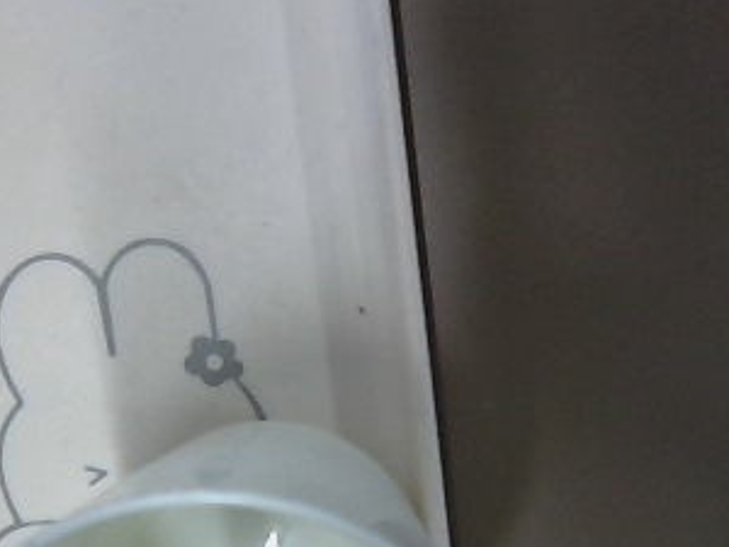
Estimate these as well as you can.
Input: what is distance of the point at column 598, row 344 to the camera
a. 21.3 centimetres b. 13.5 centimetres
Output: a
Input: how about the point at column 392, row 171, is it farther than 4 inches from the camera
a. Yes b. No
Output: a
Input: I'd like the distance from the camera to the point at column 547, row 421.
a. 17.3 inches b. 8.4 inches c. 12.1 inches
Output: b
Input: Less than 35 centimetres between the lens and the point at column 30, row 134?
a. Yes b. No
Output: a
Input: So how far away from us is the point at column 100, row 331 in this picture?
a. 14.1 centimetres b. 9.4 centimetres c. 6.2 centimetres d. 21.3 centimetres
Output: d
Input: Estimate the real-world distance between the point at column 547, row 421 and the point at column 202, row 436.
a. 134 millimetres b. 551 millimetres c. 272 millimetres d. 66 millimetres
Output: d
